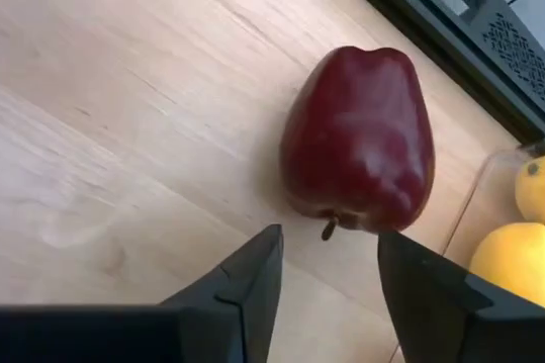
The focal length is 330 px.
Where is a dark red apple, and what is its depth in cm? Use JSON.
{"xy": [357, 151], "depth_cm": 12.8}
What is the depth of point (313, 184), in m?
0.13
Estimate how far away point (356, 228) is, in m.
0.15
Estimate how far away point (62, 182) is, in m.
0.14
